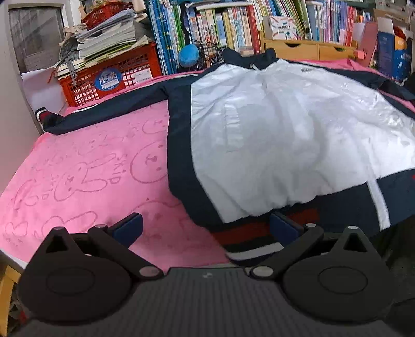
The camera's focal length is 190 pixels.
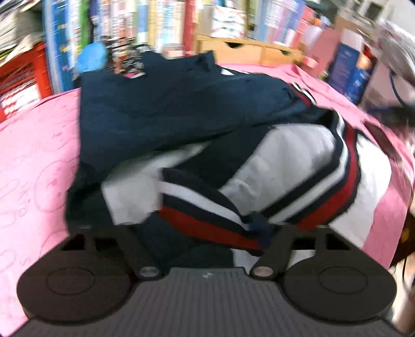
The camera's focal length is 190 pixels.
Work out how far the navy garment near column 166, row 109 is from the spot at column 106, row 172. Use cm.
11.6cm
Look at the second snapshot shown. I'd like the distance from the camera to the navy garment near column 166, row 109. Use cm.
23.9cm
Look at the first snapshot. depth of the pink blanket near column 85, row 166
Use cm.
23.4cm
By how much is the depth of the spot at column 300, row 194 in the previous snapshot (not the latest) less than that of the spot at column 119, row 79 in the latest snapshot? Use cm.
13.1cm
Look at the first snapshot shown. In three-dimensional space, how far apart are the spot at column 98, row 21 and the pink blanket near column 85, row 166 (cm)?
56.8cm
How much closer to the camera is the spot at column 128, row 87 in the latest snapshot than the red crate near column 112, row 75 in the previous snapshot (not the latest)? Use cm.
27.2cm
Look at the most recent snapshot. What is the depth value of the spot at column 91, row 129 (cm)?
18.0cm
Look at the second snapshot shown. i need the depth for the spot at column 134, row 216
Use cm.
14.8cm
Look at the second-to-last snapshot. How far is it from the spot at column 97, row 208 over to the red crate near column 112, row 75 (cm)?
53.6cm
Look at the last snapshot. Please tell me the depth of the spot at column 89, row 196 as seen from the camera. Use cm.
15.1cm
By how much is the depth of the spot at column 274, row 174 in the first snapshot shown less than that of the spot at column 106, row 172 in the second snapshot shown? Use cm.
2.2cm
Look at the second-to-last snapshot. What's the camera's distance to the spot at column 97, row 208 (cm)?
17.0cm
